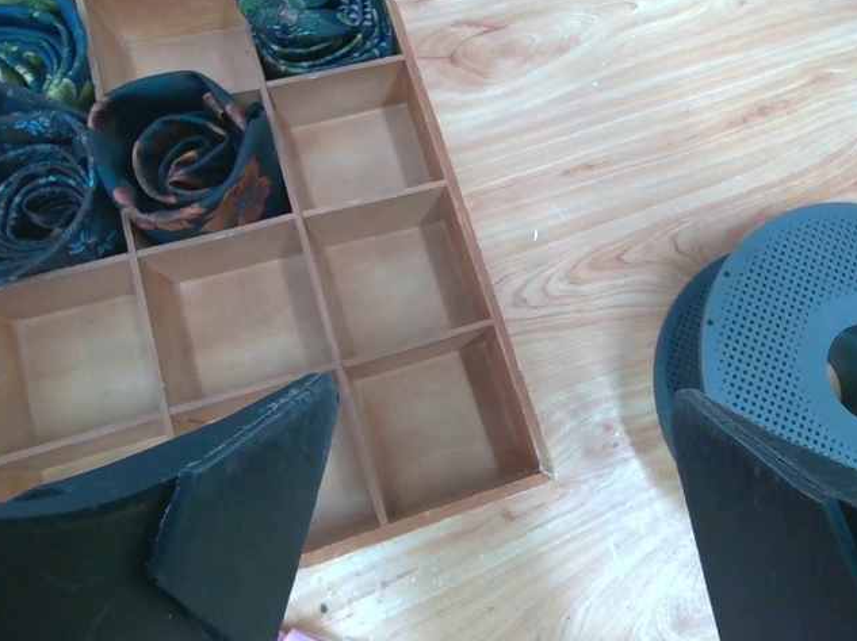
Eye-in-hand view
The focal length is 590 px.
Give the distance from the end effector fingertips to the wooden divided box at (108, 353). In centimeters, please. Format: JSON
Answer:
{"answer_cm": 28.0}
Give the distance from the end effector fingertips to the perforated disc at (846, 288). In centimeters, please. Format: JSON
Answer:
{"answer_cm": 26.0}
